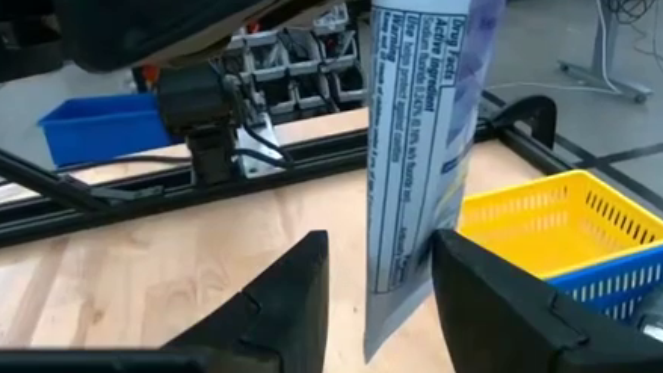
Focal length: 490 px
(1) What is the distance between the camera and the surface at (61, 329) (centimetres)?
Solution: 42.7 centimetres
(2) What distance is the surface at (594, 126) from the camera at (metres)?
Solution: 2.468 metres
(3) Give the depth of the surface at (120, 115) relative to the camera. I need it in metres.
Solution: 2.093 metres
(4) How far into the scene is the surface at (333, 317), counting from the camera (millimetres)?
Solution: 407 millimetres
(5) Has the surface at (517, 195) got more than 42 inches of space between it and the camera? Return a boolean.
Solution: false
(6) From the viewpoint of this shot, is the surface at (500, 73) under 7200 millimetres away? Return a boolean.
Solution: true
